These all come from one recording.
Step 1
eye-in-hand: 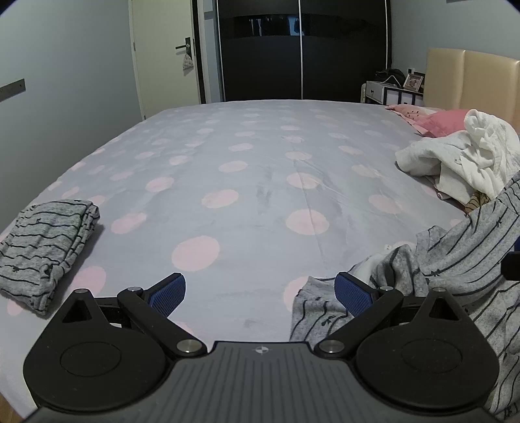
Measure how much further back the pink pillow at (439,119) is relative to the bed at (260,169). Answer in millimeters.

171 millimeters

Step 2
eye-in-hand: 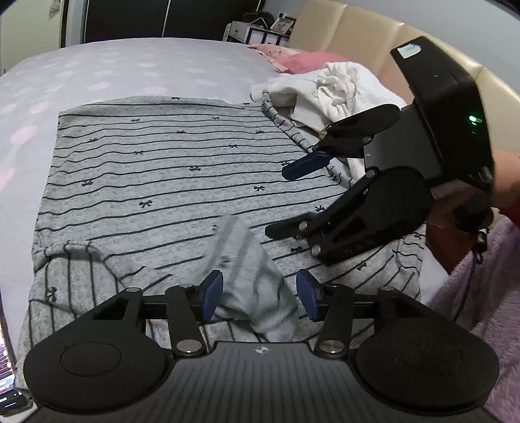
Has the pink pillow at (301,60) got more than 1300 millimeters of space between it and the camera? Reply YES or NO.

NO

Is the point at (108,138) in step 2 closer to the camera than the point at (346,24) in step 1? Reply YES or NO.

YES

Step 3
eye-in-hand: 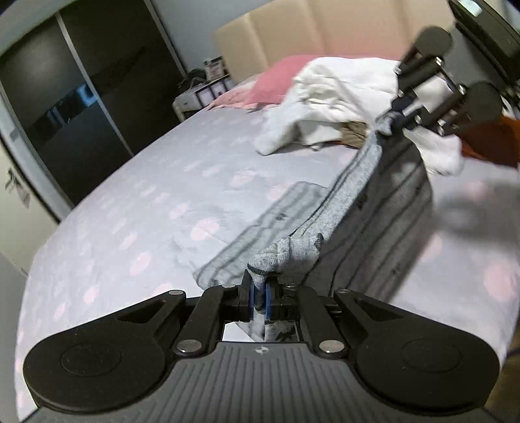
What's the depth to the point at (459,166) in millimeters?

348 millimeters

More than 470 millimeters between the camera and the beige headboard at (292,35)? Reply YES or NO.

YES

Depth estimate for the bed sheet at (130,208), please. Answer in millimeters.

755 millimeters

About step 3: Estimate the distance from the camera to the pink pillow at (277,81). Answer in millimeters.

915 millimeters

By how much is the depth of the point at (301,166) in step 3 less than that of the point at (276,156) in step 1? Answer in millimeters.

90 millimeters

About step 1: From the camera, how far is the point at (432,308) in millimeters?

72 millimeters

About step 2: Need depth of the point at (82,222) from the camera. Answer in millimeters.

244 millimeters

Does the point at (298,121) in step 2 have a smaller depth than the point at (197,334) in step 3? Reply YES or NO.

NO

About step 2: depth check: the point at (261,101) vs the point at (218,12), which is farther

the point at (218,12)

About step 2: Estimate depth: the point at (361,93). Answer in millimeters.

465 millimeters

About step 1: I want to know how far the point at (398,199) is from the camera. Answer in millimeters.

447 millimeters

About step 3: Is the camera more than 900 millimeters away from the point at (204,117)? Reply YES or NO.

YES

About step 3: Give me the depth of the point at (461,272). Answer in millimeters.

229 millimeters

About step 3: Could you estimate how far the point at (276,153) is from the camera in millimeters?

635 millimeters

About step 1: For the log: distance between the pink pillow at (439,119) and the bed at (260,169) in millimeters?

807 millimeters

